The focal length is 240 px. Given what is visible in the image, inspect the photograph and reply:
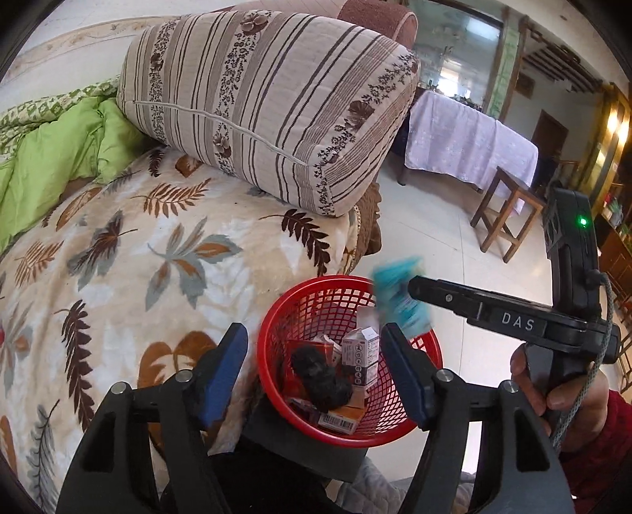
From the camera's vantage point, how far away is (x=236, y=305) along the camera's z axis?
27.1 centimetres

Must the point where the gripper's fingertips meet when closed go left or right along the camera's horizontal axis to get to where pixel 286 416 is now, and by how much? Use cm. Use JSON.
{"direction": "left", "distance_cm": 2.4}

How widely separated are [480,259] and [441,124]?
0.936 m

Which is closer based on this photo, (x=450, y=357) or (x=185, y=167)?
(x=185, y=167)

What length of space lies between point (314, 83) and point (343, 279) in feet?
0.913

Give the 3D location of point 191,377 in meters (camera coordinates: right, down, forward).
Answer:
(-0.043, 0.040, 0.071)

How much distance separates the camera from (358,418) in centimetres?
25.2

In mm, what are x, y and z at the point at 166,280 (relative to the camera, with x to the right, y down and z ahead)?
(-190, 23, 270)

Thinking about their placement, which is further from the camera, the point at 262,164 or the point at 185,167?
the point at 185,167

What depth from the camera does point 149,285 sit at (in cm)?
25.8

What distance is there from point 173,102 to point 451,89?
3.330m

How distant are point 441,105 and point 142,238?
175.2 cm

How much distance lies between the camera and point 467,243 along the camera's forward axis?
4.163 ft

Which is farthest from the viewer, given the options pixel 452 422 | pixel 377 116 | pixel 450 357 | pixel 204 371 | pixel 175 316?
pixel 450 357

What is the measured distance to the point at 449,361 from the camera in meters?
0.724

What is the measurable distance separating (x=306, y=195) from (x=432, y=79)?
3297 mm

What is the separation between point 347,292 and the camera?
0.326m

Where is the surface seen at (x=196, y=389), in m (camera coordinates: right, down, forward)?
(-0.041, 0.043, 0.068)

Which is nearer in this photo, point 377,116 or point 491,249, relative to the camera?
point 377,116

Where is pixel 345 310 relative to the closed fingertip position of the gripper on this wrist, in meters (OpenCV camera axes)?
(0.044, 0.032, 0.212)

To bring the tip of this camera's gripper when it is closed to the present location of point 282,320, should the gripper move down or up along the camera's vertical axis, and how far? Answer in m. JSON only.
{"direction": "down", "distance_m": 0.032}

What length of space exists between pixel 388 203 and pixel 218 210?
124.0cm

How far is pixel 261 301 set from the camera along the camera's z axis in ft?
0.930

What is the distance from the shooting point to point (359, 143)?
29.8 centimetres

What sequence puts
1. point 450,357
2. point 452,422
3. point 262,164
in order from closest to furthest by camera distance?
point 452,422, point 262,164, point 450,357

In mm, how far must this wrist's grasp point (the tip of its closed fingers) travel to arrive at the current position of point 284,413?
113

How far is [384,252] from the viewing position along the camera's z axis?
3.567ft
